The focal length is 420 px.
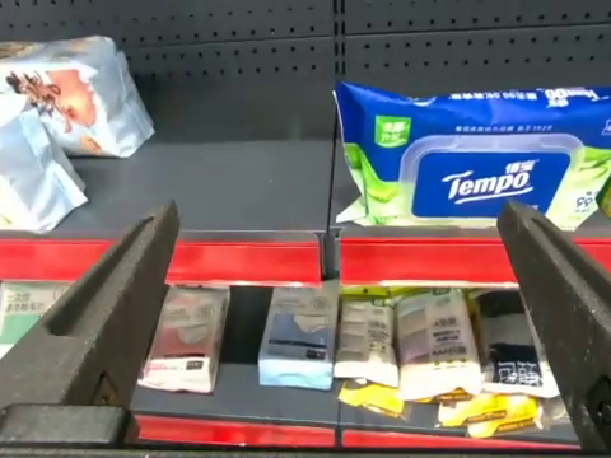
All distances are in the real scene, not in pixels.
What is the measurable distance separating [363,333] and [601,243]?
43.6 cm

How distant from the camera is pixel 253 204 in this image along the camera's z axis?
1.232 ft

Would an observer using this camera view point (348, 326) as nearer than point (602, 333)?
No

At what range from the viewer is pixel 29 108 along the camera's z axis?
1.087ft

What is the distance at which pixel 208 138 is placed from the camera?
0.468 metres

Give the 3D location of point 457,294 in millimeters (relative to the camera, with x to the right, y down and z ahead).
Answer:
(245, 106, 681)

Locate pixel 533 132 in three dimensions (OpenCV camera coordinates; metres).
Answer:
(0.138, -0.058, 0.254)

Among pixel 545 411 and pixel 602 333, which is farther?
pixel 545 411

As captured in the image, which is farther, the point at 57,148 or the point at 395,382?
the point at 395,382

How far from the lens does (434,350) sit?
24.57 inches

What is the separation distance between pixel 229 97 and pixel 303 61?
0.355 feet

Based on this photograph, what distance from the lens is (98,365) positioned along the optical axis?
0.077 m

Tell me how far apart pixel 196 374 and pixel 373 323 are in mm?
299

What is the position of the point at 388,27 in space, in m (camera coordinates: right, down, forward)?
(0.102, -0.248, 0.515)

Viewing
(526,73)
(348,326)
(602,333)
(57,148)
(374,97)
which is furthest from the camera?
(348,326)

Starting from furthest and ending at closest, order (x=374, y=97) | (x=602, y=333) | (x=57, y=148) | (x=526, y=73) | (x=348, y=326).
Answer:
(x=348, y=326) > (x=526, y=73) > (x=57, y=148) > (x=374, y=97) > (x=602, y=333)

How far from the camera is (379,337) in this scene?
682mm

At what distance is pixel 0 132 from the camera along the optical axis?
0.316m

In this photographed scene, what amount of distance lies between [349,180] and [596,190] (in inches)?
7.44

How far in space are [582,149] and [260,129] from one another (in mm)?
316

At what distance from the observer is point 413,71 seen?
542 mm

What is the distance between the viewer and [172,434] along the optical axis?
0.675m

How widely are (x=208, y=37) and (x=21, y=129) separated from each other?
0.294 m
